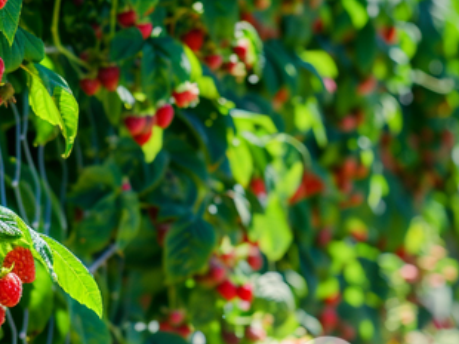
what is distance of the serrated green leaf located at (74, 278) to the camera 78.4 centimeters
